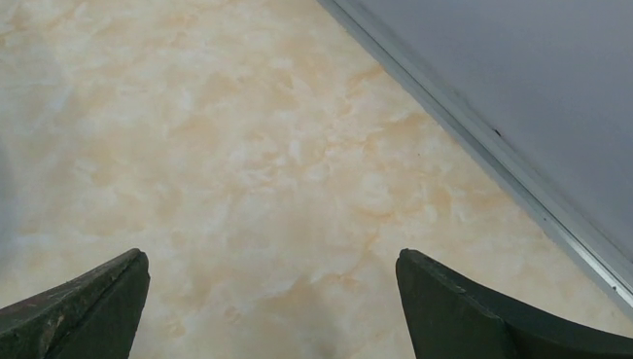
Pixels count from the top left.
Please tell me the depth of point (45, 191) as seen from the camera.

Somewhere near 23.3 centimetres.

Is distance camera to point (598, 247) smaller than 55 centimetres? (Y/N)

Y

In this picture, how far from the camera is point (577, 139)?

About 30.0 centimetres from the camera.

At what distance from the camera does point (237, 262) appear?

I'd estimate 22.4 centimetres.

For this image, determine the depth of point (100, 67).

Roughly 29.1 centimetres.

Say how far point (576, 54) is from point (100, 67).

Looks like 31.8 centimetres.

